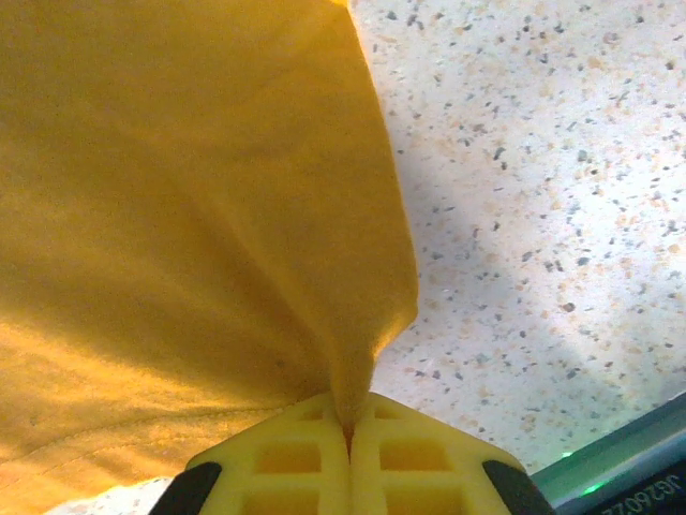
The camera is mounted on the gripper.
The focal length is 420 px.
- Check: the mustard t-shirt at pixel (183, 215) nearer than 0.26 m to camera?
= Yes
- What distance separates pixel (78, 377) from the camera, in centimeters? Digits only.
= 11.1
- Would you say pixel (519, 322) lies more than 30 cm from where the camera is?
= No
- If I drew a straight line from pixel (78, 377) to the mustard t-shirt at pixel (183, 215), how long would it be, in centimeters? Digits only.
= 5.2
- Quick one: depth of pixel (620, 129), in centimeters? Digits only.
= 12.7
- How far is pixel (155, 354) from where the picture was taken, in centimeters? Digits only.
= 10.9
